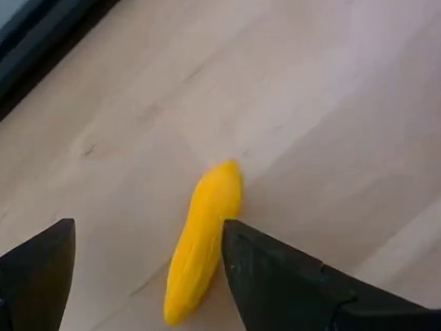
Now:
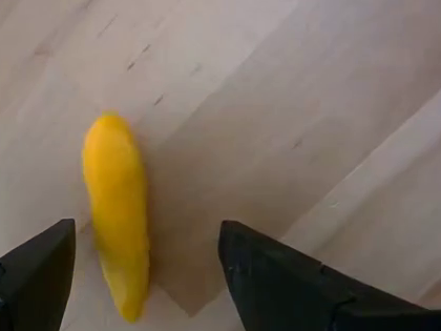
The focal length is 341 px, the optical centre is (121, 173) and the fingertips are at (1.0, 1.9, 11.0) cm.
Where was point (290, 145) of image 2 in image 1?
[355, 196]
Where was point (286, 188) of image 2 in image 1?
[353, 231]
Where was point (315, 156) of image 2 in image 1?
[378, 206]
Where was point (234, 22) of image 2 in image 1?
[308, 95]
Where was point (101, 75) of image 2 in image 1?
[200, 129]
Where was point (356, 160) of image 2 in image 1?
[415, 212]
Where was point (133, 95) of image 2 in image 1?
[226, 146]
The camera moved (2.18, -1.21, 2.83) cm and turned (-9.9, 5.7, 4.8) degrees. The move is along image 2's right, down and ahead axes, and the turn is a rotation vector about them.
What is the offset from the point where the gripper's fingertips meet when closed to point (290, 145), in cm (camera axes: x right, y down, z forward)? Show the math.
Same point in image 1: (355, 196)
Lens distortion: small
Without the rotation = (355, 196) rotated by (9.9, -5.7, -4.8) degrees = (308, 120)
Parallax in y = 120 − 145 = -25 px
Pixels from centre = 120 − 173 = -53 px
Depth = (focal length × move down − pixels from centre × move ahead) ÷ parallax = (341 × (-1.21) − (-53) × 2.83) ÷ (-25) = (-412.61 − (-149.99)) ÷ (-25) = -262.62 ÷ (-25) = 10.5 cm
Right of the camera = (x − centre x) × depth ÷ focal length = (290 − 121) × 10.5 ÷ 341 = 5.2 cm
Down from the camera = (y − centre y) × depth ÷ focal length = (145 − 173) × 10.5 ÷ 341 = -0.9 cm
From the fingertips = (right, down, depth) − fingertips = (5.2, -0.9, 10.5) − (1.0, 1.9, 11.0) = (4.2, -2.8, -0.5) cm
Between the fingers? no
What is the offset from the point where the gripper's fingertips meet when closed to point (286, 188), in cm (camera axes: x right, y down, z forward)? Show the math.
Same point in image 1: (353, 231)
Lens distortion: small
Without the rotation = (353, 231) rotated by (9.9, -5.7, -4.8) degrees = (306, 153)
Parallax in y = 153 − 188 = -35 px
Pixels from centre = 153 − 173 = -20 px
Depth = (focal length × move down − pixels from centre × move ahead) ÷ parallax = (341 × (-1.21) − (-20) × 2.83) ÷ (-35) = (-412.61 − (-56.6)) ÷ (-35) = -356.01 ÷ (-35) = 10.2 cm
Right of the camera = (x − centre x) × depth ÷ focal length = (286 − 121) × 10.2 ÷ 341 = 4.9 cm
Down from the camera = (y − centre y) × depth ÷ focal length = (188 − 173) × 10.2 ÷ 341 = 0.4 cm
From the fingertips = (right, down, depth) − fingertips = (4.9, 0.4, 10.2) − (1.0, 1.9, 11.0) = (3.9, -1.5, -0.8) cm
Between the fingers? maybe
